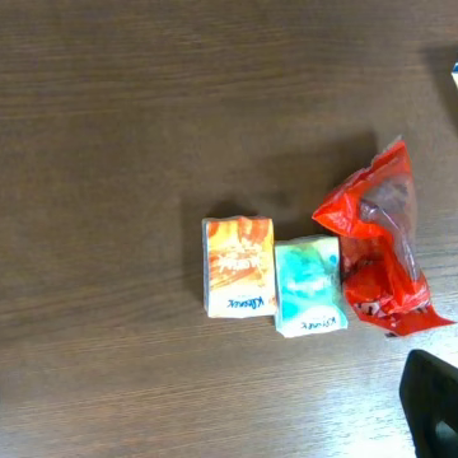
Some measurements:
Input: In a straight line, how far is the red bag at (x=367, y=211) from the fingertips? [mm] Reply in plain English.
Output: Measured at the fingertips, my distance to the red bag at (x=367, y=211) is 244 mm.
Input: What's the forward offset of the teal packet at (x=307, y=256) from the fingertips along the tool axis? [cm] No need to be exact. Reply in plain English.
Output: For the fingertips to be even with the teal packet at (x=307, y=256), the arm must advance 21 cm.
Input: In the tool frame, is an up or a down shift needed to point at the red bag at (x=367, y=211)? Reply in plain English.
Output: For pointing at the red bag at (x=367, y=211), the required vertical shift in gripper coordinates is down.
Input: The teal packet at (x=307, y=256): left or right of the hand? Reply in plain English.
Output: Horizontally, the teal packet at (x=307, y=256) is offset from the gripper to the right.
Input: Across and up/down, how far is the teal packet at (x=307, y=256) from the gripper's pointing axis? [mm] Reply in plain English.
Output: Aligning the claw with the teal packet at (x=307, y=256) in gripper coordinates takes 80 mm right and 85 mm down.
